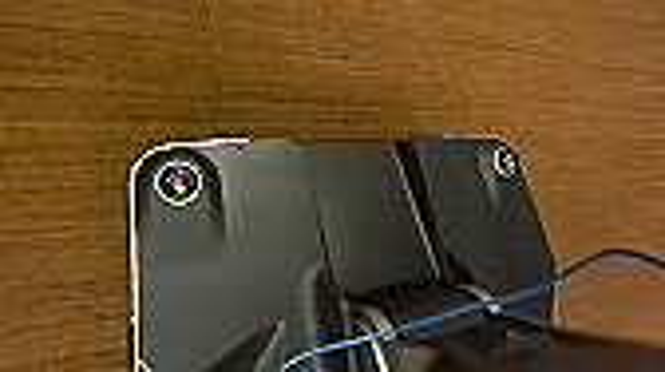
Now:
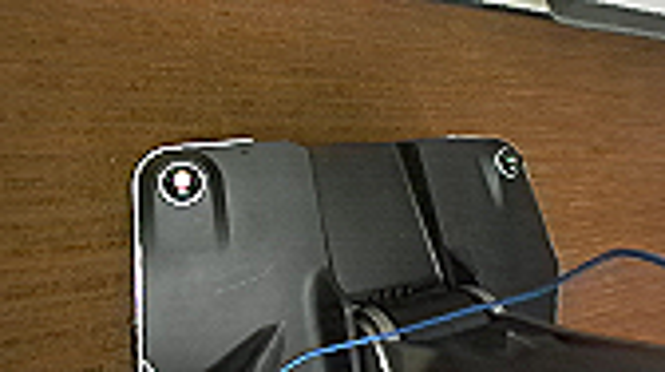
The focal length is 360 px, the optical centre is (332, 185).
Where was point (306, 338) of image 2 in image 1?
[305, 338]
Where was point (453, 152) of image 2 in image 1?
[449, 151]
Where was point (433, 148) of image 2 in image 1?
[429, 147]
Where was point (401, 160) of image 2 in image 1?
[397, 157]
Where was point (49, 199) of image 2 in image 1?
[48, 200]
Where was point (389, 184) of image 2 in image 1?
[386, 182]
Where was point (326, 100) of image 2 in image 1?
[323, 98]
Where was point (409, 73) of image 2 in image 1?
[407, 70]
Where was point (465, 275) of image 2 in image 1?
[461, 272]
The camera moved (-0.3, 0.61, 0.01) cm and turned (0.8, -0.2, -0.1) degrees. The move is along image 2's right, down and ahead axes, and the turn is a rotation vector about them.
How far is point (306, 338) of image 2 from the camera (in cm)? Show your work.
In image 1: (305, 338)
Lens distortion: small
Without the rotation = (305, 338) rotated by (-0.8, 0.2, 0.1) degrees = (306, 344)
Disparity in y = 344 - 338 = 6 px, too small to triangulate
Depth: about 43.2 cm
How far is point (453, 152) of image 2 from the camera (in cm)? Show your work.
In image 1: (449, 151)
Lens distortion: small
Without the rotation = (449, 151) rotated by (-0.8, 0.2, 0.1) degrees = (450, 156)
Disparity in y = 156 - 152 = 4 px, too small to triangulate
Depth: about 61.3 cm
